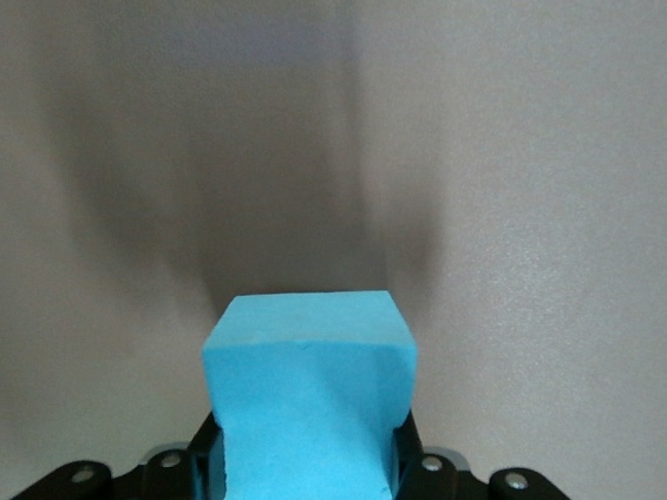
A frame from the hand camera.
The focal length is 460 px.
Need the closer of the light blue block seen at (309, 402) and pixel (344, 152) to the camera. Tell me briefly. Should be the light blue block seen at (309, 402).
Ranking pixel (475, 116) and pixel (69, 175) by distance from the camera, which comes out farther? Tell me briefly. pixel (69, 175)
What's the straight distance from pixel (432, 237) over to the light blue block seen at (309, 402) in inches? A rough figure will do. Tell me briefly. Best guess: 3 in.
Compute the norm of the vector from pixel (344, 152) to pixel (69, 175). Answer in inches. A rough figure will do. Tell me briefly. Roughly 4 in in a straight line.
